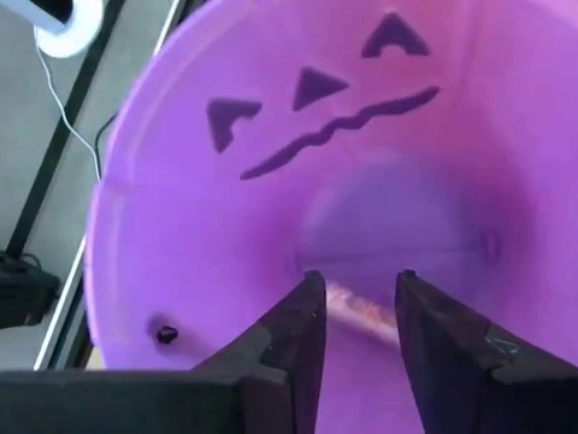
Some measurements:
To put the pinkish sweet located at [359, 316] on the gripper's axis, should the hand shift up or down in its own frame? Move the gripper down.
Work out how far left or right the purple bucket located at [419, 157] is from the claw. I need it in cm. 4.2 cm right or so.
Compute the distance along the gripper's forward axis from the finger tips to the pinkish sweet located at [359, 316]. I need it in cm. 9.1 cm in the pointing direction.
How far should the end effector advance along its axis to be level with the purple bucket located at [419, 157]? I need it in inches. 4.7 in in the pointing direction.
